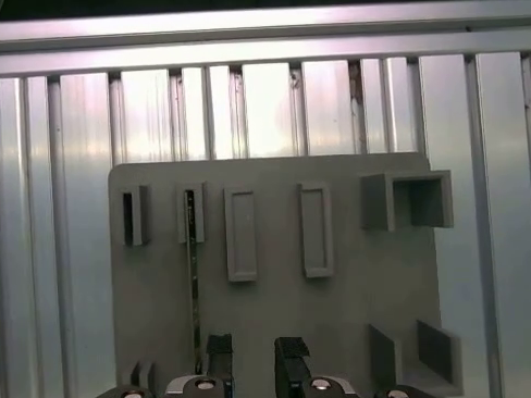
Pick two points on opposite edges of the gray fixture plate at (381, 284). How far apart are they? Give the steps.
Actual size ≈ 20.6 cm
Edges: (114, 305), (437, 291)
Apparent size = √((437 - 114)² + (305 - 291)²) = 323 px
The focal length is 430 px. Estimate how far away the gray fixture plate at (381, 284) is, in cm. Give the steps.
Depth = focal length · actual size / apparent size = 430 · 20.6 / 323 = 27.4 cm
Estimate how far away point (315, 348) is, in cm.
27.1
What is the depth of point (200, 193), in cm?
25.3
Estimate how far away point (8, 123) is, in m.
0.280
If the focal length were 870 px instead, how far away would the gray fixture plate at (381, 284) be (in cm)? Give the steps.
Depth = focal length · actual size / apparent size = 870 · 20.6 / 323 = 55.5 cm
